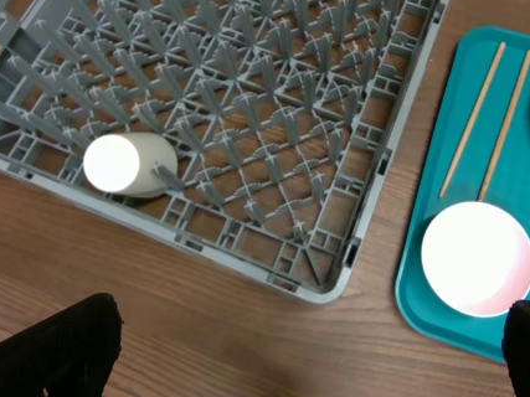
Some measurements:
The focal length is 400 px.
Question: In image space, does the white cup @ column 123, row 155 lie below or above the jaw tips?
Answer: Above.

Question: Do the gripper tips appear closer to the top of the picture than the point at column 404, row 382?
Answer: Yes.

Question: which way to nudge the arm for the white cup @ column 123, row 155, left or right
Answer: Left.

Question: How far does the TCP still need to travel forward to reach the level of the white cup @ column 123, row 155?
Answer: 11 in.

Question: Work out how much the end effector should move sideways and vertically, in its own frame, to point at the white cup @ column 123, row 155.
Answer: 7 in to the left; 3 in down.

